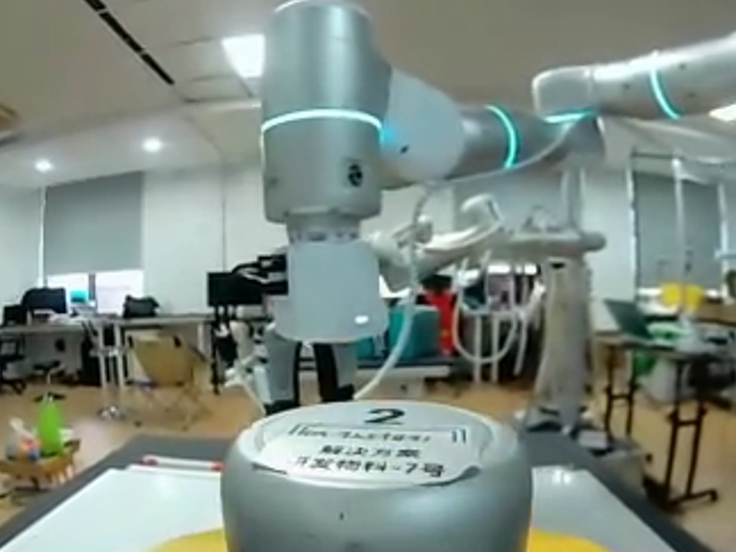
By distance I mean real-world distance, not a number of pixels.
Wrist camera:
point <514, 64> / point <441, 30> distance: 0.73 metres.
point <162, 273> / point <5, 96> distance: 2.63 metres.
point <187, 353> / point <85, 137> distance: 2.48 metres.
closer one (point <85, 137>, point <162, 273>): Point <85, 137>.
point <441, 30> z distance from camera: 2.83 metres.
